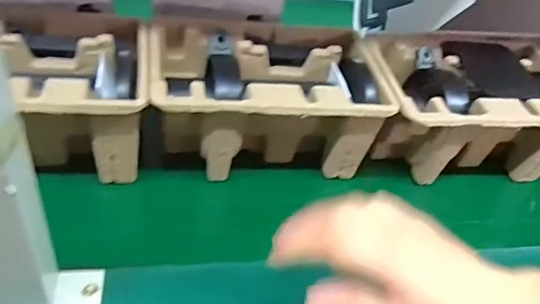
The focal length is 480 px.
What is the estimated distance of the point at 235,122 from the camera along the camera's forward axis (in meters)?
0.431

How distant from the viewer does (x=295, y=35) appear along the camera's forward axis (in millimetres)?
521

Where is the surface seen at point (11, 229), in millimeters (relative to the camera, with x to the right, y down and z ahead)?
(-149, 45, 275)

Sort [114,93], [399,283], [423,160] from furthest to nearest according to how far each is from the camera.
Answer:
[423,160] → [114,93] → [399,283]

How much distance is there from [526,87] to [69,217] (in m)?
0.477

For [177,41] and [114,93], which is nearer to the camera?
[114,93]

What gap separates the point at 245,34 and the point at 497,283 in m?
0.344

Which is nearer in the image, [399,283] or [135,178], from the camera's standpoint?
[399,283]

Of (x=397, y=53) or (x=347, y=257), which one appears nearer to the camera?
(x=347, y=257)

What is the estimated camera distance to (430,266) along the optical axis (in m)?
0.292

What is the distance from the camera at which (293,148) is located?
510 mm

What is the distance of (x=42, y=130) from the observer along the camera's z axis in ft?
1.383

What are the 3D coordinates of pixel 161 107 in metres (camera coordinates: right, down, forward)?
(-0.089, -0.037, 0.391)

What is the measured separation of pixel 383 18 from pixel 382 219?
392 millimetres

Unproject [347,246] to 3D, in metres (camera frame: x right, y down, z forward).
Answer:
(0.048, 0.059, 0.297)

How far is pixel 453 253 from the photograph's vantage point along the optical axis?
0.977ft

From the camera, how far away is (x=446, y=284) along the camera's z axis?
28.2 cm

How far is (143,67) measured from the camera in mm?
426

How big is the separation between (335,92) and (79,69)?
246 mm

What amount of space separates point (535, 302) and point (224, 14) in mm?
428

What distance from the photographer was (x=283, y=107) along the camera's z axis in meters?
0.416

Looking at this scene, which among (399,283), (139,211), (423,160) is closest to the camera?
(399,283)

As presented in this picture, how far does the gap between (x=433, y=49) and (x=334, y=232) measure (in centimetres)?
32.8
